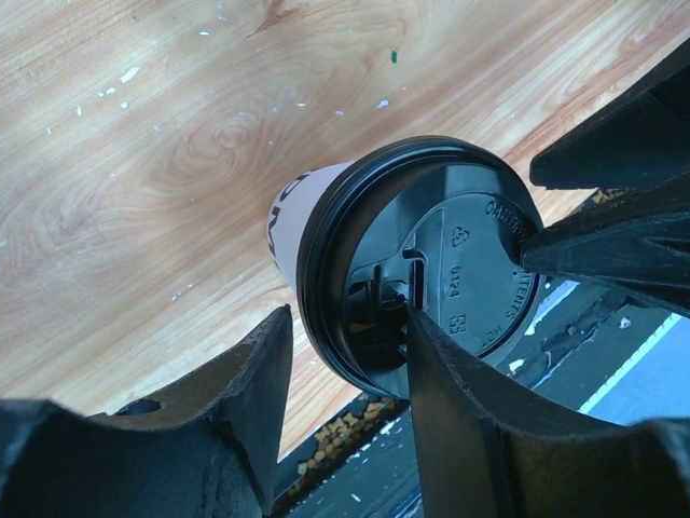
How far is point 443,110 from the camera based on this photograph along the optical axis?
270 millimetres

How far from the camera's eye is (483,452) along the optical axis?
0.06 metres

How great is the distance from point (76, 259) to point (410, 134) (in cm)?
18.2

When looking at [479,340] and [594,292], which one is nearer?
[479,340]

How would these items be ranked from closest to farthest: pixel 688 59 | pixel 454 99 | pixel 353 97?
pixel 688 59 → pixel 353 97 → pixel 454 99

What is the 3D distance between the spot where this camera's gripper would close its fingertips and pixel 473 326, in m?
0.04

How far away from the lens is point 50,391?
0.22 metres

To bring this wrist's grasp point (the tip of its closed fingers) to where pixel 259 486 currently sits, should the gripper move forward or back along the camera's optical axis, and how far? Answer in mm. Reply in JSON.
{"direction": "back", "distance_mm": 58}

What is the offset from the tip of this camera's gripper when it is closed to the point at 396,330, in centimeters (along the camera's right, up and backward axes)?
(1.4, -0.3, 0.8)

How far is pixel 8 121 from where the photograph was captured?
19.3 centimetres

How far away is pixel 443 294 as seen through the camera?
0.15 m

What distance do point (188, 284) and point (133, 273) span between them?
0.085ft

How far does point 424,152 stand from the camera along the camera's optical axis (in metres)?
0.14

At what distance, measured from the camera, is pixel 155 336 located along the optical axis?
0.765 ft

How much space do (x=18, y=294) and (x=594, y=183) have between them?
0.794ft

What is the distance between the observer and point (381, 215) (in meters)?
0.13

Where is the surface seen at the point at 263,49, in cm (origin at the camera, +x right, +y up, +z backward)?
(-3.9, 10.1, -22.5)

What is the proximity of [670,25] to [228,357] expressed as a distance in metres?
0.39

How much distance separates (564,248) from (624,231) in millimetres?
18

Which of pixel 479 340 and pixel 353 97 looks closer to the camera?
pixel 479 340

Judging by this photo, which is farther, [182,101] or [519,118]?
[519,118]

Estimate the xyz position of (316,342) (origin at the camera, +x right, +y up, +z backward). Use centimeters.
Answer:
(-0.8, -2.5, -13.8)

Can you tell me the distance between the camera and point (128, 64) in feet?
0.67

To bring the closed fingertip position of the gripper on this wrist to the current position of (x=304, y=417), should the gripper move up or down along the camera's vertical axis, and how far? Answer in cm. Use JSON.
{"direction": "down", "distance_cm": 7.5}

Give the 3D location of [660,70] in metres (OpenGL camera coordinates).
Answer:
(0.094, 0.056, -0.136)

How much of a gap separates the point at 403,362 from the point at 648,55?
321 mm

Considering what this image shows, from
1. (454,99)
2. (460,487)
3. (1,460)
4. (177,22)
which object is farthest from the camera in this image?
(454,99)
